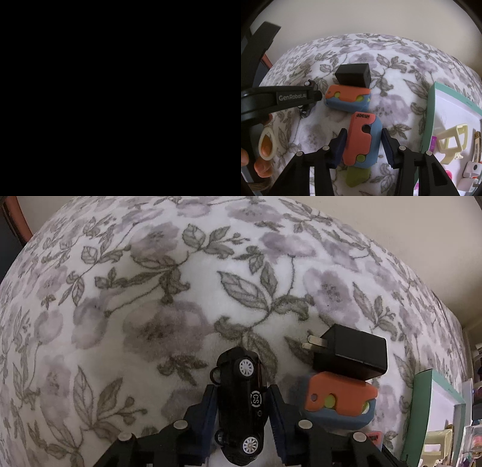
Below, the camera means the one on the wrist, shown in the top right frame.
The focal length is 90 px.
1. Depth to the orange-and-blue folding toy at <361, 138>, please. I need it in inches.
approximately 4.1 in
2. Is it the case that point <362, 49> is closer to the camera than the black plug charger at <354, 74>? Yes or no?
no
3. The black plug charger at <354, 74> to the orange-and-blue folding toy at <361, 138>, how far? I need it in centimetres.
approximately 8.8 cm
